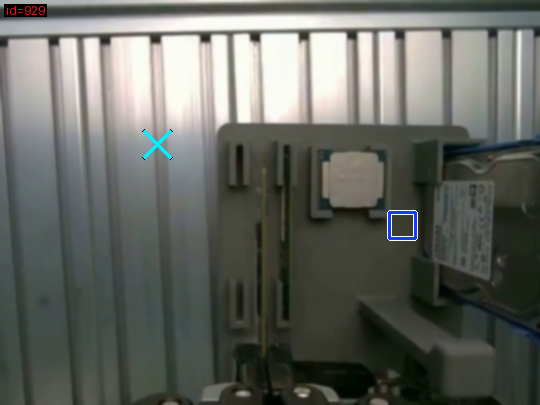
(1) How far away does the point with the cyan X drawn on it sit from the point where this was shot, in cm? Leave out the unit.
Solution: 35.6
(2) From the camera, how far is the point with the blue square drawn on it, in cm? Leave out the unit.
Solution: 37.1
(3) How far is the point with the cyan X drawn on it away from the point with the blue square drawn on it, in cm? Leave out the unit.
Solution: 21.0
